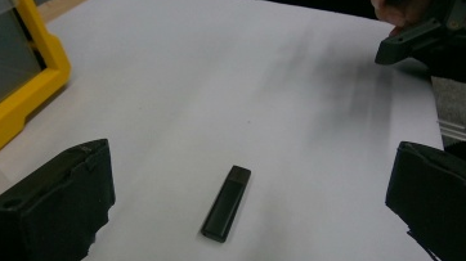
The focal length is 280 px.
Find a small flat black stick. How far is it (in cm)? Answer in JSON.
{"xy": [225, 202], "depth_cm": 20.3}
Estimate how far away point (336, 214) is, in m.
0.209
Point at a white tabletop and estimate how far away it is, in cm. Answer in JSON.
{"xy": [222, 82], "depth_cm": 30.8}
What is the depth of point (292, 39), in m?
0.372
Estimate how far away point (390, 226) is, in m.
0.204
